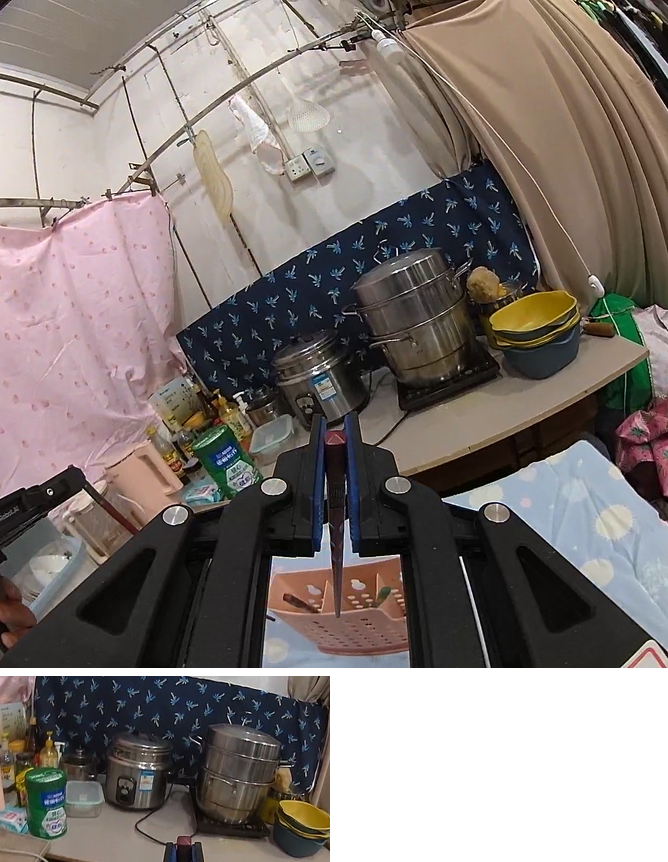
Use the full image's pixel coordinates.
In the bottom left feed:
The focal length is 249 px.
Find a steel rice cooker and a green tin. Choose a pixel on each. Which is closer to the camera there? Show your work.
Steel rice cooker: pixel (137, 775), depth ≈ 84.7 cm
Green tin: pixel (46, 803), depth ≈ 59.6 cm
Compare the depths: 59.6 < 84.7
Closer to the camera: green tin
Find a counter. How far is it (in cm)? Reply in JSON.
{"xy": [118, 840], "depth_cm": 71.7}
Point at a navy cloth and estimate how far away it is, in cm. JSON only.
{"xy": [175, 703], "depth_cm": 104.0}
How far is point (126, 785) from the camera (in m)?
0.850
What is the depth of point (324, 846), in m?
0.903
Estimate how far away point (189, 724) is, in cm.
108.3
